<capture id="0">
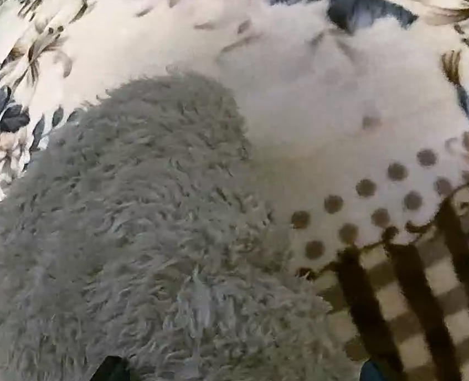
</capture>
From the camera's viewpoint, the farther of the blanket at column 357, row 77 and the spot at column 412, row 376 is the blanket at column 357, row 77.
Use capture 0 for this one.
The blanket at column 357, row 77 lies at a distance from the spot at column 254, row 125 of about 6.9cm.
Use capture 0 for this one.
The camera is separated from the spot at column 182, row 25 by 24.2cm.
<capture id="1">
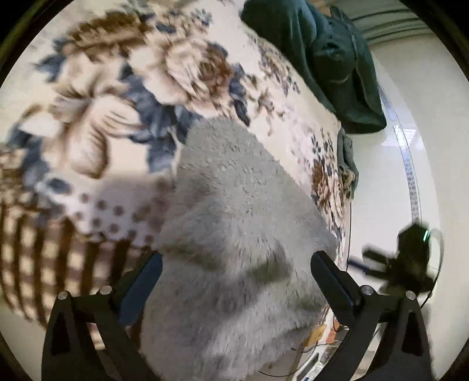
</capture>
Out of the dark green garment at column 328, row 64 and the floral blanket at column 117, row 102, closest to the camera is the floral blanket.
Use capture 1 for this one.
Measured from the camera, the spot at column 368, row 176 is 69.4cm away.
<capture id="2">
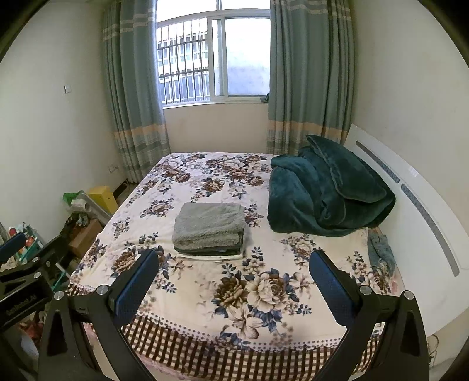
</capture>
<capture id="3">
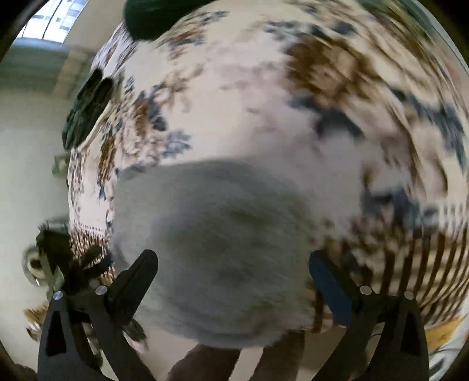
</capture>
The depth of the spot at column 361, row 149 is 16.8cm.
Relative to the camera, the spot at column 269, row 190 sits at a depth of 22.2cm.
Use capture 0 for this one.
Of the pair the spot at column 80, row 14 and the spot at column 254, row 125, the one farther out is the spot at column 80, row 14.
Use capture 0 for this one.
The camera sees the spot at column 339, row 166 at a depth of 17.6cm.
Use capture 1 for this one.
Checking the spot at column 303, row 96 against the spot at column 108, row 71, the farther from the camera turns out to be the spot at column 303, row 96.
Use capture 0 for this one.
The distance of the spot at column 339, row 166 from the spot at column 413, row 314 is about 8.6cm.
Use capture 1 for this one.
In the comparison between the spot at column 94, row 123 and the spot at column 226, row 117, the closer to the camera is the spot at column 94, row 123.
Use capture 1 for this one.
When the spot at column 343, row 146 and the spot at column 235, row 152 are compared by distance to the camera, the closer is the spot at column 235, row 152.
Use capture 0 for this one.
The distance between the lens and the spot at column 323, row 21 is 20.6cm.
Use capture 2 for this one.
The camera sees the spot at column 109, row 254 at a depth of 80.0cm.
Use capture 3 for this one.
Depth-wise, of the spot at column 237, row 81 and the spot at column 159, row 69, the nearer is the spot at column 237, row 81.
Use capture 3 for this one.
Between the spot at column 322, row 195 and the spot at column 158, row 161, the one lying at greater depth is the spot at column 158, row 161.
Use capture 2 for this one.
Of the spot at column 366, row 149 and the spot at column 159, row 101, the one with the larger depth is the spot at column 159, row 101.
